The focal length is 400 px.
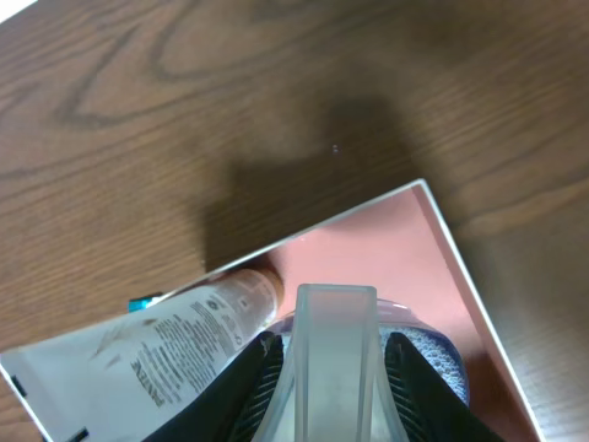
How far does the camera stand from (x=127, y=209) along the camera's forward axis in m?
0.36

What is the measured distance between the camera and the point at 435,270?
30.7cm

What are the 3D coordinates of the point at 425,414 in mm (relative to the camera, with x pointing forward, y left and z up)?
(58, -20, -29)

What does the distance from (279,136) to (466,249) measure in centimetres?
17.6

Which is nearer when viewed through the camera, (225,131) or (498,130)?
(498,130)

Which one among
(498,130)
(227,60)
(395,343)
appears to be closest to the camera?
(395,343)

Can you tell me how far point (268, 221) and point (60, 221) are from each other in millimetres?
193

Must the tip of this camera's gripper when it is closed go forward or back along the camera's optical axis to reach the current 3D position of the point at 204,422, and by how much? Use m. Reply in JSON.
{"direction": "back", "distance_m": 0.038}

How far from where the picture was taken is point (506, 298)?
299 mm

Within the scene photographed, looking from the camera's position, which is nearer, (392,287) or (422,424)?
(422,424)

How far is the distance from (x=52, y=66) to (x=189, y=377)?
32.3 centimetres

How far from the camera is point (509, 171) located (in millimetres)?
293

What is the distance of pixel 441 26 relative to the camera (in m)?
0.30

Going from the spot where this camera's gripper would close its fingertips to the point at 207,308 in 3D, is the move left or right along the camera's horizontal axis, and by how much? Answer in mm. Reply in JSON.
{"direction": "left", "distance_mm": 55}

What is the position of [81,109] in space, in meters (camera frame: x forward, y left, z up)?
(0.367, 0.187, 0.098)

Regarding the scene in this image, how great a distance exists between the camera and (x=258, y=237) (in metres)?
0.34

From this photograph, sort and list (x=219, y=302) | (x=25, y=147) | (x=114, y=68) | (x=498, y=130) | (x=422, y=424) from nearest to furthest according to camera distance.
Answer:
(x=422, y=424), (x=219, y=302), (x=498, y=130), (x=114, y=68), (x=25, y=147)

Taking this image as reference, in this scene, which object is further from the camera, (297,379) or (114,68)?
(114,68)

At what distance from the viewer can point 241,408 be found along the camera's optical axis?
0.07 meters

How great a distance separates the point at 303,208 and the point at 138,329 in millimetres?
177

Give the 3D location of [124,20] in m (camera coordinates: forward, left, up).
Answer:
(0.353, 0.145, 0.173)

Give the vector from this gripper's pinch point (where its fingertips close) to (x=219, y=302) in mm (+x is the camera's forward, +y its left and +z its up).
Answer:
(142, 51, -13)

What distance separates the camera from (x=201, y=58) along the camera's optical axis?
0.34 metres

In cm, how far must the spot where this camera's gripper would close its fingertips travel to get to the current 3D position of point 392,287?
23.3

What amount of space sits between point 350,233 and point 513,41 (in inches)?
7.62

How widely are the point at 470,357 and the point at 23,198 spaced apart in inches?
16.36

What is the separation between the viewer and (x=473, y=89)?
295mm
